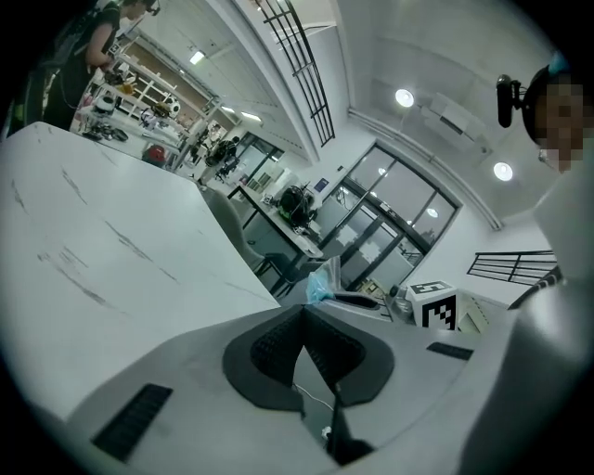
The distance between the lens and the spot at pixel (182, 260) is 0.23 m.
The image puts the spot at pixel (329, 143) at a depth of 4.30 m.
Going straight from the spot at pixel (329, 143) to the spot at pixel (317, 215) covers 2.61 m.
